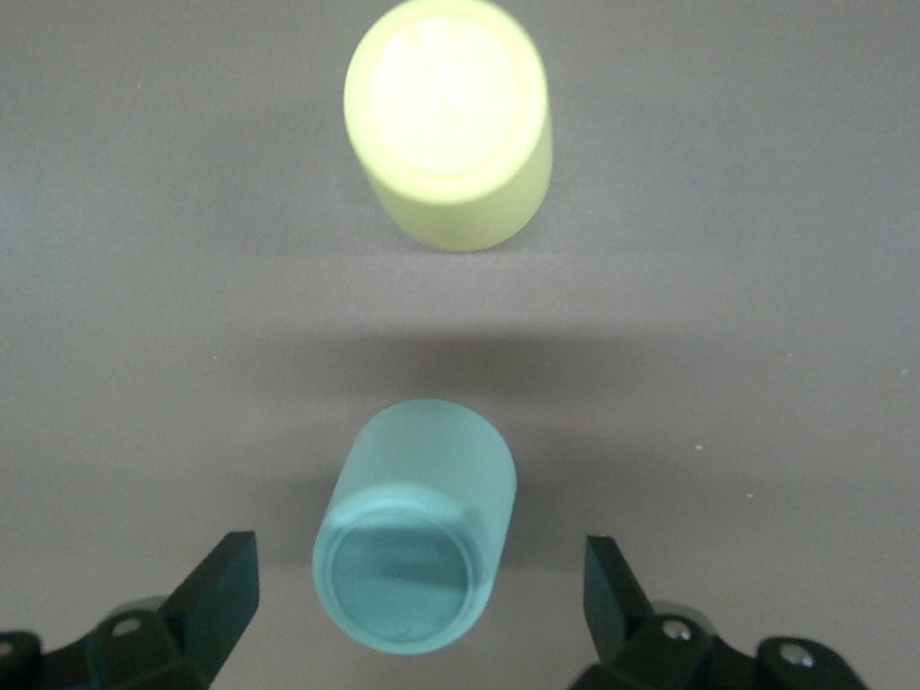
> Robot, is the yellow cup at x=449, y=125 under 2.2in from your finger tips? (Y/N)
N
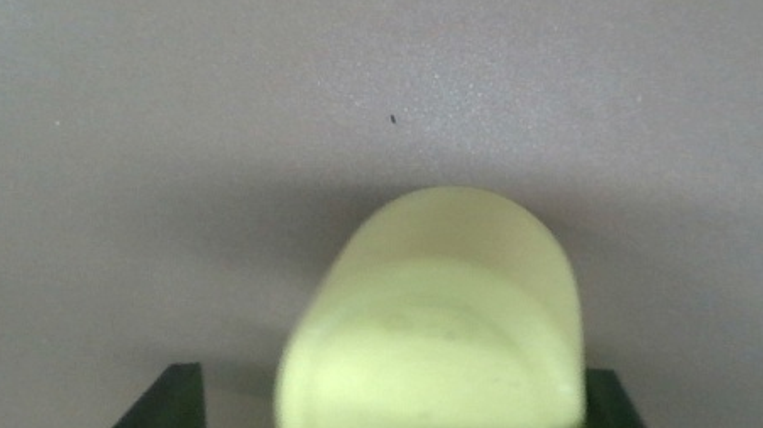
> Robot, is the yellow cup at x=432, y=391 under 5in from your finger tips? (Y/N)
Y
